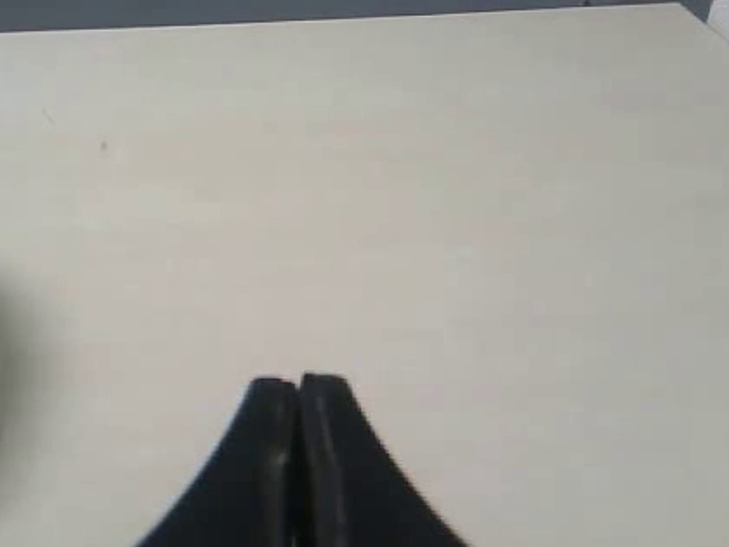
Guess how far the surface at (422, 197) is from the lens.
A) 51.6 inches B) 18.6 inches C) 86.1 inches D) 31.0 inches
B
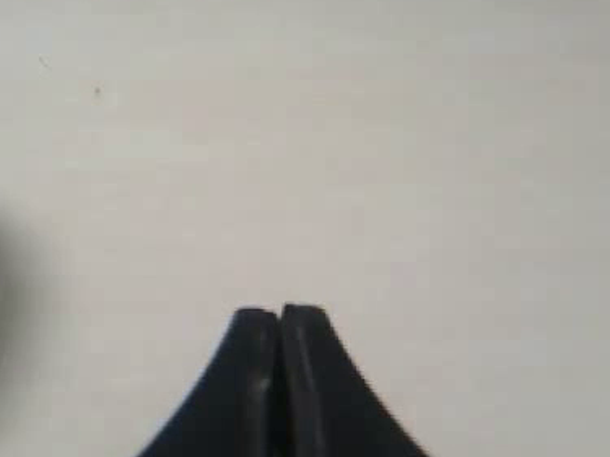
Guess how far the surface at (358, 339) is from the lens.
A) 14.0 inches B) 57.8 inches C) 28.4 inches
A
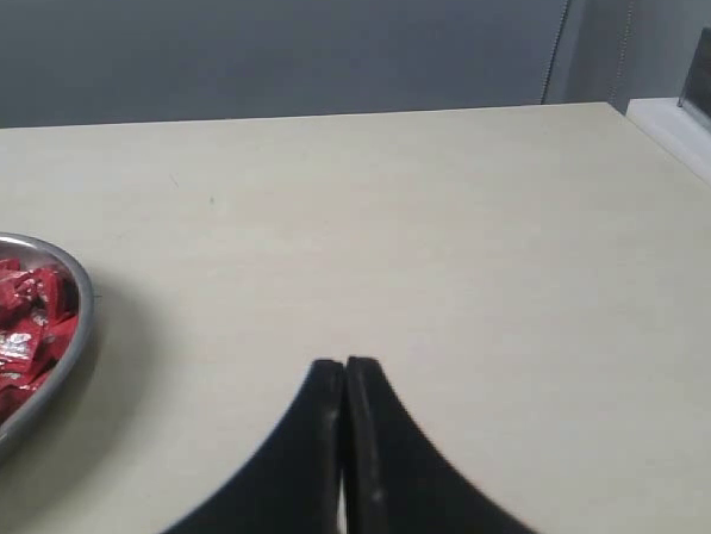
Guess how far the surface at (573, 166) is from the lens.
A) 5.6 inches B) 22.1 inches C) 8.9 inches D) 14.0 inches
B
